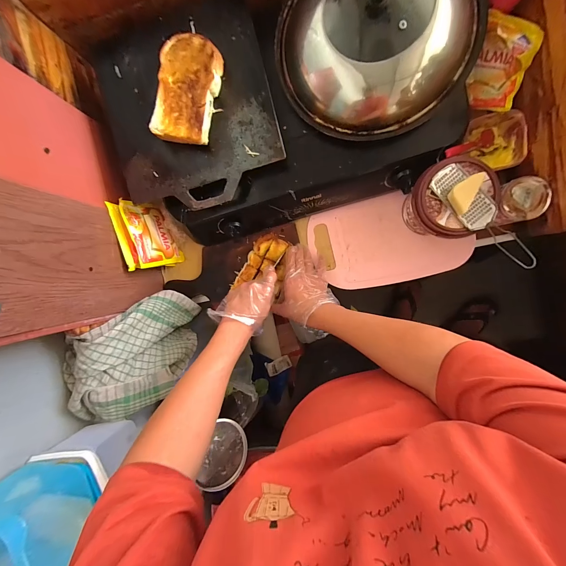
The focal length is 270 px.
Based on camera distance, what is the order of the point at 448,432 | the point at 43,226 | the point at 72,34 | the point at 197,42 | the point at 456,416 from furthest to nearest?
the point at 72,34, the point at 197,42, the point at 43,226, the point at 456,416, the point at 448,432

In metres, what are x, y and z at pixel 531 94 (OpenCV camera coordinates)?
(0.424, -0.321, 0.462)

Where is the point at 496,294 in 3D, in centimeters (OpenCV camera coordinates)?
(93.9, 5.0, 119.0)

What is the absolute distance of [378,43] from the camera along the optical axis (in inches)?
18.22

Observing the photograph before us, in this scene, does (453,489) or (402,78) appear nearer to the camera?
(453,489)

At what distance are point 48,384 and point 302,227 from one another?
0.57m

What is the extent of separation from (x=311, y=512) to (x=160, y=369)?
41.2cm

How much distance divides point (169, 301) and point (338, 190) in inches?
16.81

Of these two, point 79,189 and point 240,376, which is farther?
point 240,376

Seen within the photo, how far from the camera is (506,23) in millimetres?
437

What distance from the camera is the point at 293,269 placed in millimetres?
553

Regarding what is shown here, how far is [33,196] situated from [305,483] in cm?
50.7

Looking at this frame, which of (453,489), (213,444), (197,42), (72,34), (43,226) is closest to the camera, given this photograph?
(453,489)

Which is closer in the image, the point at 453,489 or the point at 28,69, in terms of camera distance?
the point at 453,489

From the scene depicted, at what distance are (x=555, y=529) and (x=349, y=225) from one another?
0.52 metres

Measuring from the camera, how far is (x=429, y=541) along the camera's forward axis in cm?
16.0

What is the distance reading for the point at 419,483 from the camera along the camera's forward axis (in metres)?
0.19

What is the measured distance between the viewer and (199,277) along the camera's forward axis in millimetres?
653

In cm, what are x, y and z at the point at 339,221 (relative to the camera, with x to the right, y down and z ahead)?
(12.6, -13.6, 60.2)

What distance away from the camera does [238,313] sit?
47.3cm

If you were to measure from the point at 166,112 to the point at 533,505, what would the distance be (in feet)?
1.99

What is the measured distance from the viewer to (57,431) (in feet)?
1.58

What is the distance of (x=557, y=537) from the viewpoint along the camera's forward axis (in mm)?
141
